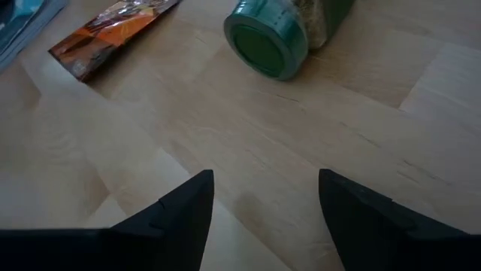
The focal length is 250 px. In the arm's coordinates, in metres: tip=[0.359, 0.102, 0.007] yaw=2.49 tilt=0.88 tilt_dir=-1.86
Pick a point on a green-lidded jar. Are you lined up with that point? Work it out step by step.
Green-lidded jar: pixel (264, 30)
Going straight down, the gripper lands at: (273, 184)
Gap right in the image ≈ 0.010 m (as if seen from straight overhead; perspective puts the point's pixel left of the landing spot)
Gap up in the image ≈ 0.061 m
Image right, in the arm's axes = (cos(yaw), sin(yaw)) = (cos(2.49), sin(2.49)) = (-0.795, 0.606)
Image up, in the arm's axes = (-sin(yaw), cos(yaw)) = (-0.606, -0.795)
Move = gap right * image right + gap up * image up = 0.010 * (-0.795, 0.606) + 0.061 * (-0.606, -0.795) = (-0.045, -0.042) m
Target = tip + move = (0.359, 0.102) + (-0.045, -0.042) = (0.314, 0.060) m
Length of the move = sqrt((-0.045)^2 + (-0.042)^2) = 0.062 m
Lined up (within 0.02 m)? 0.062 >= 0.02, so no
